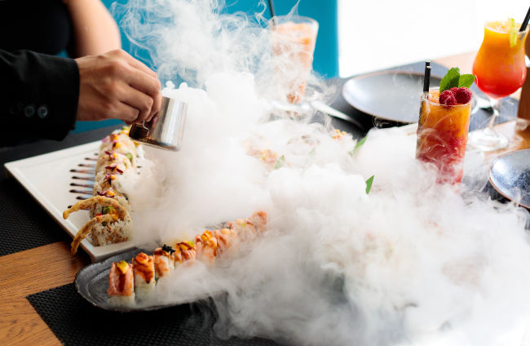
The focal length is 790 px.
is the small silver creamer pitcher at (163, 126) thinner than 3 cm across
no
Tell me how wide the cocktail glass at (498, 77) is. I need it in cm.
7.5 cm
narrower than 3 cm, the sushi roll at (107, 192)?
no
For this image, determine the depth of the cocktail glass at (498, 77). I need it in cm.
118.3 cm
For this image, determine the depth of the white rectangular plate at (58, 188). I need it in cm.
111.7 cm
